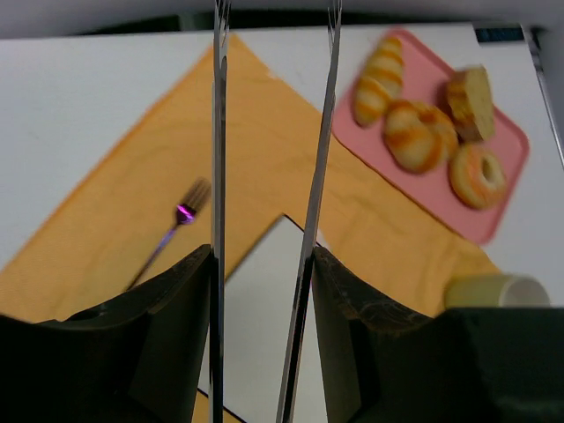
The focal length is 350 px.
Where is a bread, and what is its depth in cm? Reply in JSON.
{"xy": [469, 92], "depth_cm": 48.1}
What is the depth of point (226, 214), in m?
0.419
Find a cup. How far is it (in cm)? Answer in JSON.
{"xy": [504, 290], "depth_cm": 39.8}
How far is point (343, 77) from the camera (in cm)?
49.0
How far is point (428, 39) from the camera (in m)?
0.546
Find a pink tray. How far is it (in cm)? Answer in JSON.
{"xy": [426, 72], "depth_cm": 53.0}
